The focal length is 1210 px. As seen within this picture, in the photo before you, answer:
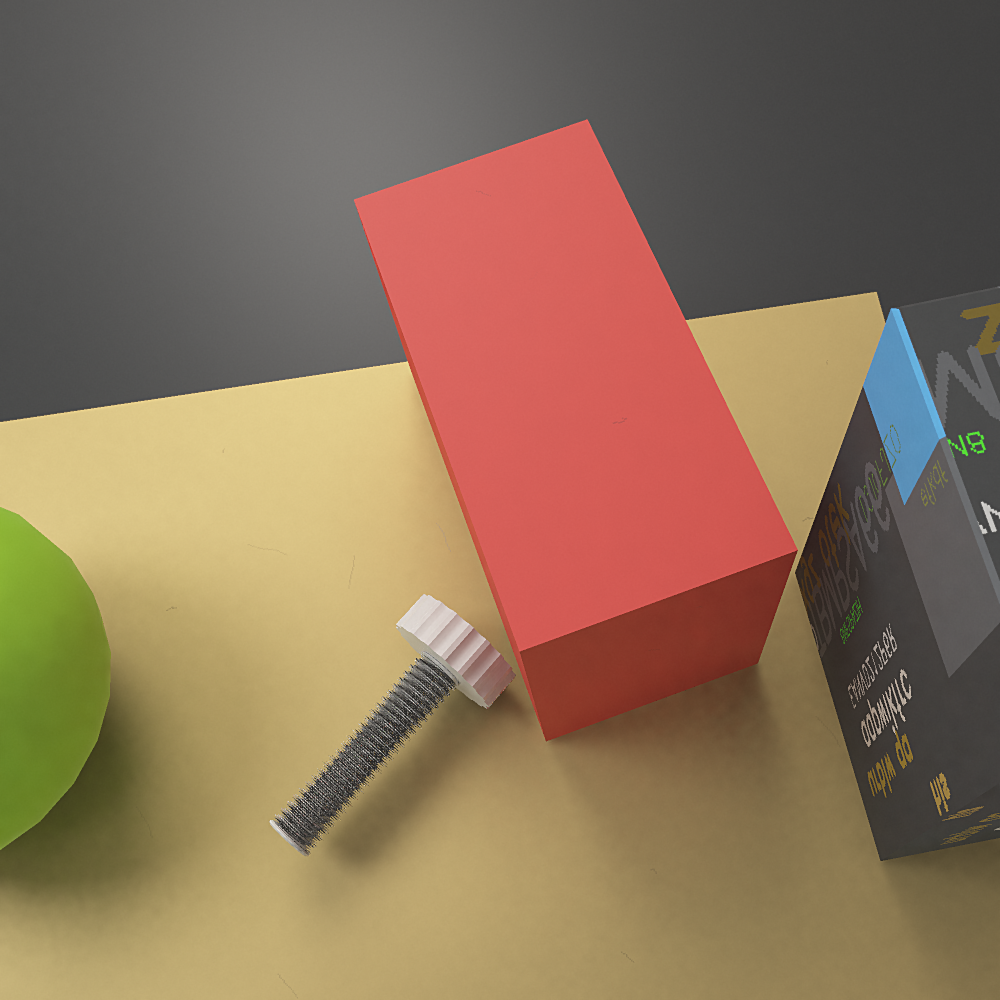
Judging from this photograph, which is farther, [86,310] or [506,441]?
[86,310]

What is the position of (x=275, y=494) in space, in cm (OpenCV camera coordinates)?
(-5.9, -0.1, 31.7)

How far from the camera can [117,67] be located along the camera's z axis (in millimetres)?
383

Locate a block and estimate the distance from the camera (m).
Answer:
(579, 429), 0.232 m

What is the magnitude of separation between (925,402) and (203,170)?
0.254 m

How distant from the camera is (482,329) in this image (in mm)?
243

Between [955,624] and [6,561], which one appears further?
[6,561]

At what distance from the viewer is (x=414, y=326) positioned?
0.245 m

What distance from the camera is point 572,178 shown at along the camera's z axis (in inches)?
10.07

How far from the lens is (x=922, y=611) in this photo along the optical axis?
200 millimetres

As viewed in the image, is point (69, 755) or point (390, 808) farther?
point (390, 808)

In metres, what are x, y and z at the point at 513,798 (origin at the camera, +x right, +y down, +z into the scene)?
(0.003, 0.069, 0.279)

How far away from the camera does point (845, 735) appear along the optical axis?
10.80 inches

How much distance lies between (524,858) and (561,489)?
0.095 metres

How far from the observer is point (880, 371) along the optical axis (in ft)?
0.645

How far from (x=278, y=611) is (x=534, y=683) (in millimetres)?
91

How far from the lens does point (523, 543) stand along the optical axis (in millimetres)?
224

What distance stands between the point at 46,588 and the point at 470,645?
9.0cm
